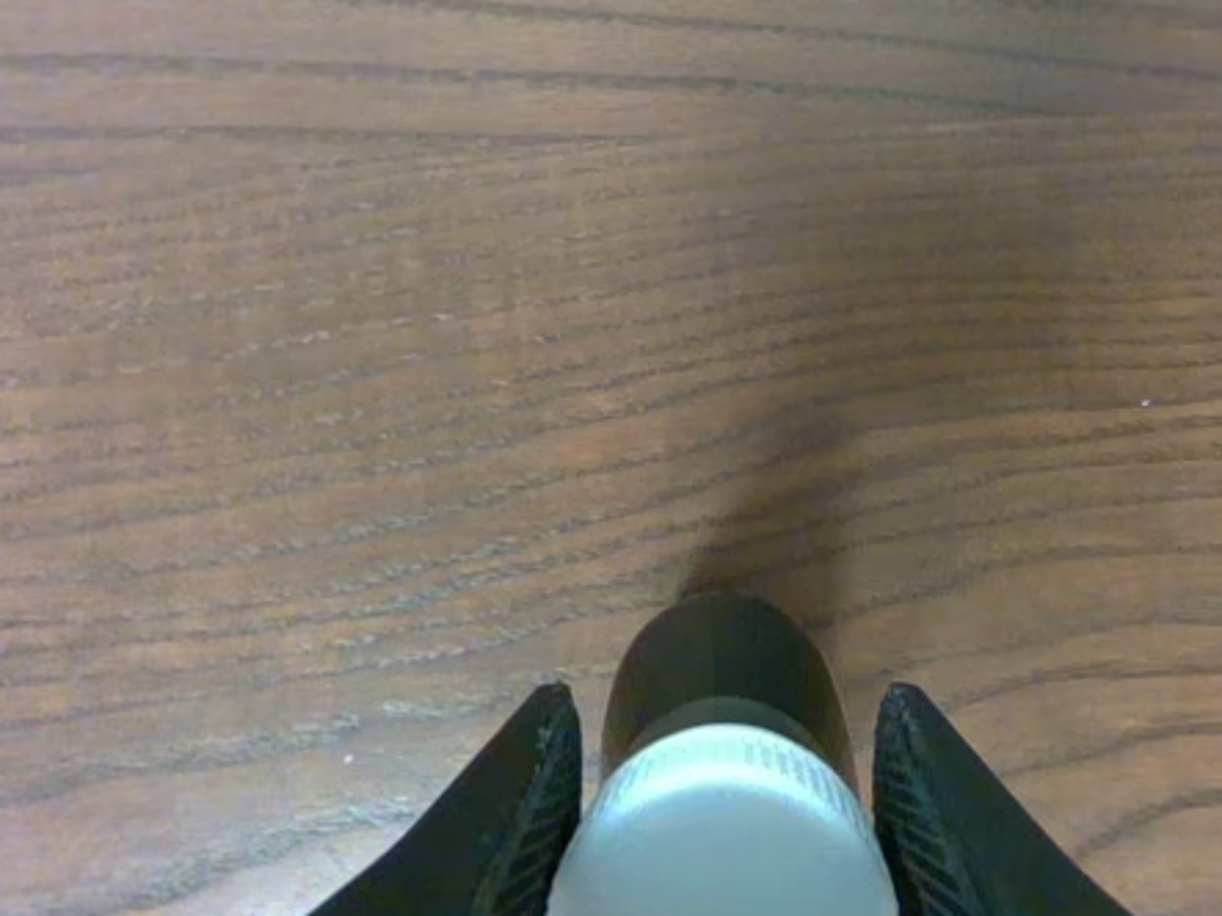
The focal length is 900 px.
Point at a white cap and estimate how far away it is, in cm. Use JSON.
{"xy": [721, 845], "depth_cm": 7.2}
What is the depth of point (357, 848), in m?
0.18
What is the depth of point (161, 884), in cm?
17.8
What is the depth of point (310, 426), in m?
0.19
